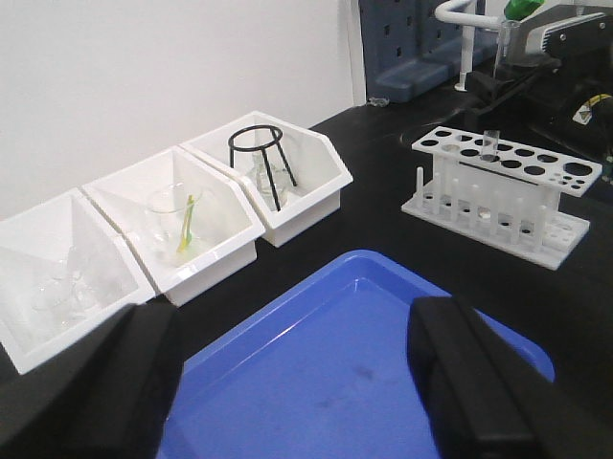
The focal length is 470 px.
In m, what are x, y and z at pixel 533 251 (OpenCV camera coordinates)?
(0.290, 0.052, 0.581)

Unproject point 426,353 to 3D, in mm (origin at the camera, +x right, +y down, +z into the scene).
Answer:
(27, 30, 99)

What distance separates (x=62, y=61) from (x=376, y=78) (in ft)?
2.021

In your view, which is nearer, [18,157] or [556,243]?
[556,243]

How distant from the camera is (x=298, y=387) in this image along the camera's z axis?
48.2cm

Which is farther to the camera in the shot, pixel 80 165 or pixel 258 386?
pixel 80 165

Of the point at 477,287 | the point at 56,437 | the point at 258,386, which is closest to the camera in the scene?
the point at 56,437

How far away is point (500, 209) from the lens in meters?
0.589

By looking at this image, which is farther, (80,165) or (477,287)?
(80,165)

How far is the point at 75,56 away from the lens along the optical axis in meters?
0.676

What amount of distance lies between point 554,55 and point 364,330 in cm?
33.5

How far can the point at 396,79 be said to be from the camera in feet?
3.303

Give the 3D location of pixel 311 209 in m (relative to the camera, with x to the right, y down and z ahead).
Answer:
(0.024, 0.000, 0.690)

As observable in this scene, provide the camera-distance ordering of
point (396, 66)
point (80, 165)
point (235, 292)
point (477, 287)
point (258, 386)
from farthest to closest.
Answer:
point (396, 66) > point (80, 165) > point (235, 292) > point (477, 287) > point (258, 386)

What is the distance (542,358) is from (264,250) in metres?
0.371

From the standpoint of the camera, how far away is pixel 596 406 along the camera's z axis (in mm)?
421

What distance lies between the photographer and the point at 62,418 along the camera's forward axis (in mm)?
73

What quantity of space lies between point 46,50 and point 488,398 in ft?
2.382

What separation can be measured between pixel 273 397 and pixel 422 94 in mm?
772

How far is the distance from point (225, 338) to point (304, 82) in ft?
1.960

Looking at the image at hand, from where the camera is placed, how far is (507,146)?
62.5 centimetres

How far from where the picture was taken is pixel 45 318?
584mm

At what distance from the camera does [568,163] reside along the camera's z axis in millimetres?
571
